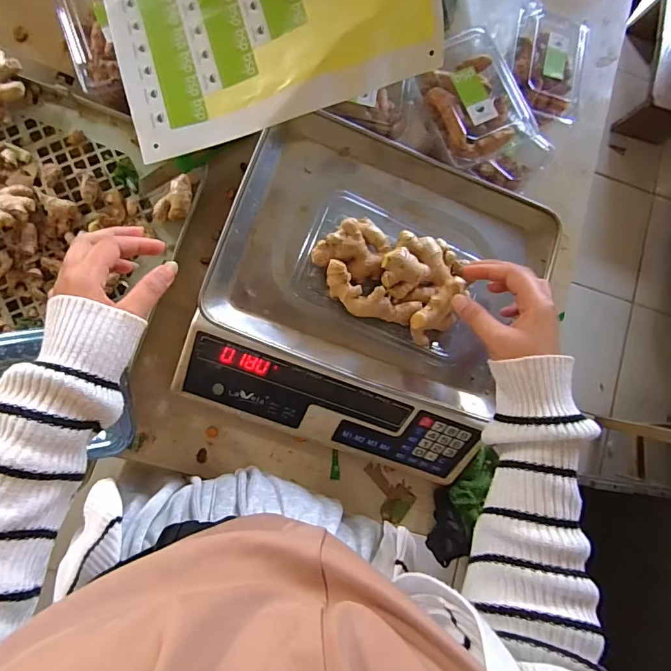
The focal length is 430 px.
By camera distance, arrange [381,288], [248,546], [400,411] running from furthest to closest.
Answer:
[400,411]
[381,288]
[248,546]

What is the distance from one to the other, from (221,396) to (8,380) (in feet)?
0.69

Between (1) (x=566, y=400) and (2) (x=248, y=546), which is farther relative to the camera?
(1) (x=566, y=400)

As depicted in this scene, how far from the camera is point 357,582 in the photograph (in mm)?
231

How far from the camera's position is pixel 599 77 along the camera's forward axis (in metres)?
0.62

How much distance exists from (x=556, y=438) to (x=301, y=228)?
11.43 inches

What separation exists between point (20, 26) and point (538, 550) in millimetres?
742

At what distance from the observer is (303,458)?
1.643ft

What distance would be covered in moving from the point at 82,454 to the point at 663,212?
1.74 metres

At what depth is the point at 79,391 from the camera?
272mm

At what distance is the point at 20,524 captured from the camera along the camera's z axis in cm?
26.0

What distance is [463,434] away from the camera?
18.51 inches

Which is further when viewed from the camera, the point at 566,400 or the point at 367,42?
the point at 367,42

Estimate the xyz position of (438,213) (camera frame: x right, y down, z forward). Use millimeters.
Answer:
(111, -132, 465)

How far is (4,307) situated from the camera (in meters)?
0.43

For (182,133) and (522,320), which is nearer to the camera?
(522,320)

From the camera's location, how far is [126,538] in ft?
1.12

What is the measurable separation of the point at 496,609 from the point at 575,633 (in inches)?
1.94

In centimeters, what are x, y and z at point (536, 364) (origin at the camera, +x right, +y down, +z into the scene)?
(15.5, 2.3, 33.8)

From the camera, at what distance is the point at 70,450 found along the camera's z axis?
28.4 cm

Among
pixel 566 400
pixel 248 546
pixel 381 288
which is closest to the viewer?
pixel 248 546

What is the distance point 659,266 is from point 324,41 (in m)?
1.46

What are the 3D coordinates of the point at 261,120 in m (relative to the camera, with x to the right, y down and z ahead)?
(-0.073, -0.210, 0.411)
